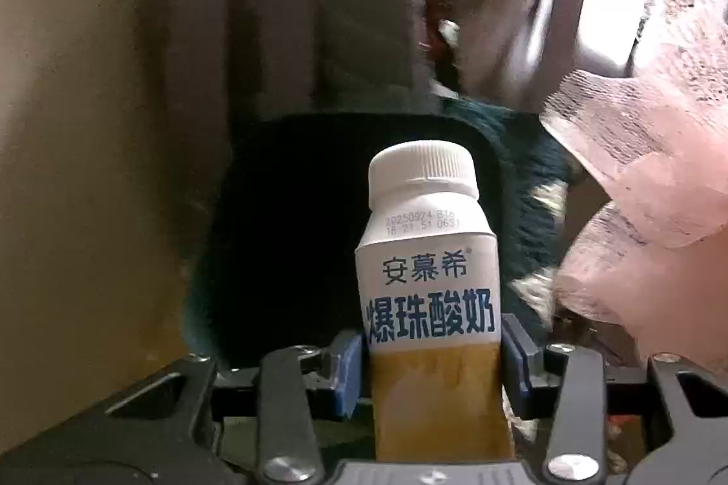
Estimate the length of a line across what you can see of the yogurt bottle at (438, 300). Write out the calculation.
Actual span ≈ 3.8 cm
Endpoints: (361, 306), (499, 297)
Span in the image = sqrt((499 - 361)^2 + (306 - 297)^2) = 138 px
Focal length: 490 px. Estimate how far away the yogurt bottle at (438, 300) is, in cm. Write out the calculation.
Depth = focal length * actual span / span in the image = 490 * 3.8 / 138 = 13.5 cm
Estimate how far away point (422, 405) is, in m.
0.122
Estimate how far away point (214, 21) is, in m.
0.406
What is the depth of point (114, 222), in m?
0.496
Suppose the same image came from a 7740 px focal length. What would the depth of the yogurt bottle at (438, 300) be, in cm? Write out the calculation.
Depth = focal length * actual span / span in the image = 7740 * 3.8 / 138 = 213.1 cm
